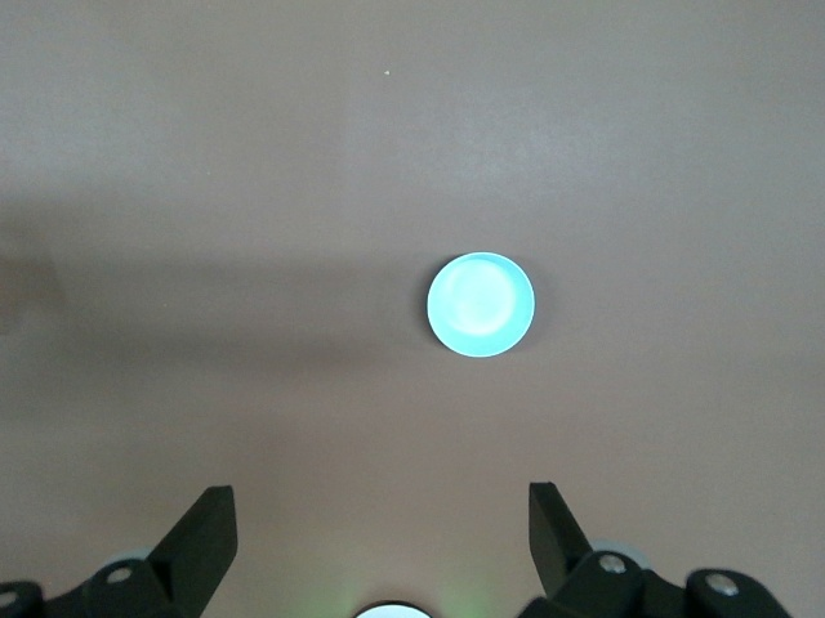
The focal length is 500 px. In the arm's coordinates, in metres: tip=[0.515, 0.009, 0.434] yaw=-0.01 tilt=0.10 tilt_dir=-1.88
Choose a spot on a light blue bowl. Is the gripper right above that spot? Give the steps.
Light blue bowl: pixel (482, 299)
Going straight down, the gripper lands at: (413, 285)
Error right in the picture ~ 0.081 m
Error up in the picture ~ -0.015 m
Picture right, in the arm's axes = (cos(yaw), sin(yaw)) = (cos(-0.01), sin(-0.01)) = (1.000, -0.010)
Picture up, in the arm's axes = (-sin(yaw), cos(yaw)) = (0.010, 1.000)
Move = error right * picture right + error up * picture up = 0.081 * (1.000, -0.010) + (-0.015) * (0.010, 1.000) = (0.081, -0.016) m
New position = tip + move = (0.515, 0.009) + (0.081, -0.016) = (0.596, -0.007) m
Length of the move = sqrt(0.081**2 + (-0.016)**2) = 0.083 m
Lined up (within 0.02 m)? 0.083 >= 0.02, so no
